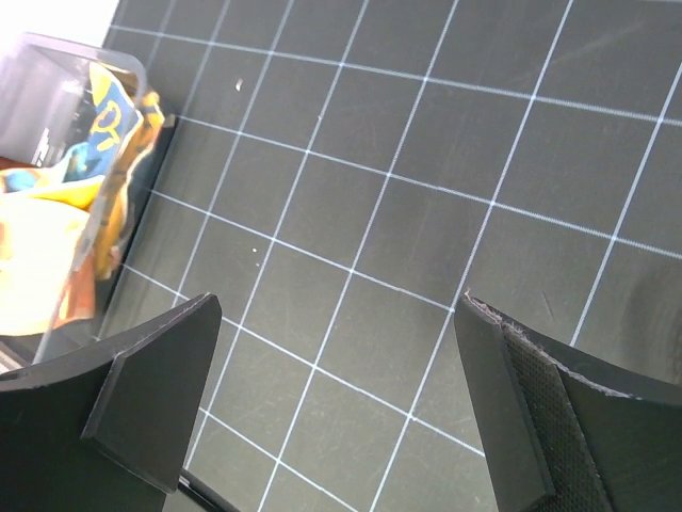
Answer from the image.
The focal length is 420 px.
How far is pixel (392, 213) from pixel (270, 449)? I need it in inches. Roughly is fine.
11 inches.

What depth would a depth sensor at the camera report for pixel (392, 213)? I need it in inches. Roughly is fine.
17 inches.

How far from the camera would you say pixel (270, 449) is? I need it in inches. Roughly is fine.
18 inches.

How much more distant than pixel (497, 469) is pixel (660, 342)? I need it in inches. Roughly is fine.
9 inches.

